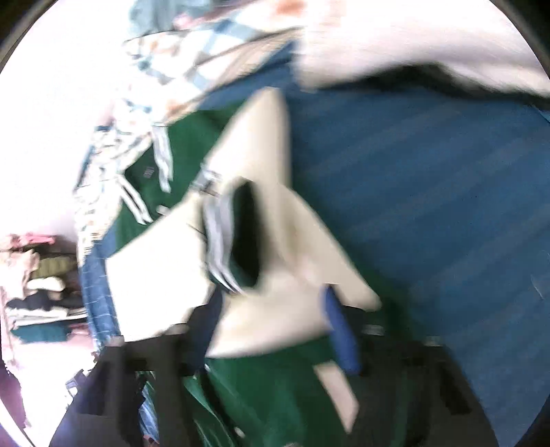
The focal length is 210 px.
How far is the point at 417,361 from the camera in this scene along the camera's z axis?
0.054m

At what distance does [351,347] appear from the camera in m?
0.069

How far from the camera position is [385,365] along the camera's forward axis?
0.057 m

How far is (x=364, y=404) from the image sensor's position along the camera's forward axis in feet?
0.152

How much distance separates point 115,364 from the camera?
0.046 meters

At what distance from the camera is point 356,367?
60mm

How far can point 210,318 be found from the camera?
88mm
